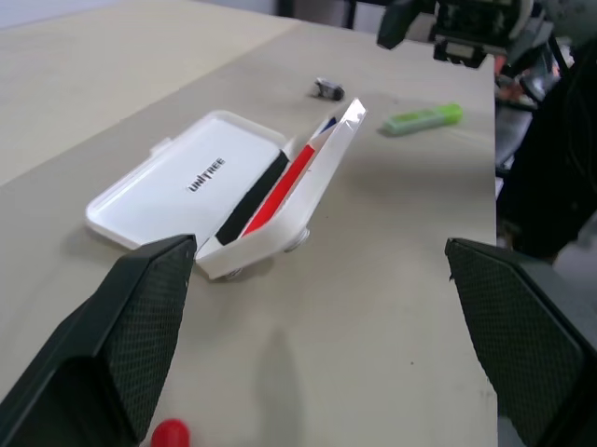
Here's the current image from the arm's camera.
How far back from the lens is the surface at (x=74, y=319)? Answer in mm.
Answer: About 62 mm
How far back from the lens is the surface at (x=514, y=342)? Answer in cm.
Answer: About 7 cm
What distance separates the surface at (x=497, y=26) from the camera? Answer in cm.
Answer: About 26 cm
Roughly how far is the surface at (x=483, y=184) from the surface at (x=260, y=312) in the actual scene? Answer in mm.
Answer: About 264 mm
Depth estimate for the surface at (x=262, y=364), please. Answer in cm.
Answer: About 19 cm
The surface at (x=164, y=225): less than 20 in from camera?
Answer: Yes
